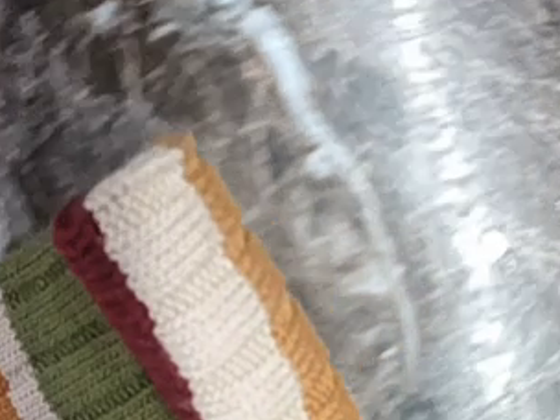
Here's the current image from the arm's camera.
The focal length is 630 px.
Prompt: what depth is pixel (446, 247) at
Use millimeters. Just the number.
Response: 105

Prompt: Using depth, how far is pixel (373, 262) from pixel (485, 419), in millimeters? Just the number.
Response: 35

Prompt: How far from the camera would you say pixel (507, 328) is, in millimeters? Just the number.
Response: 105

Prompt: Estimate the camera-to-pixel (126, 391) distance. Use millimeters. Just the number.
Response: 95

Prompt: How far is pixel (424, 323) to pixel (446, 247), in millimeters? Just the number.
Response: 13

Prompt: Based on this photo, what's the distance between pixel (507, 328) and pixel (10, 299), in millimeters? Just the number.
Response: 85

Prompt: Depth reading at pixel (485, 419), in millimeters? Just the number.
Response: 104

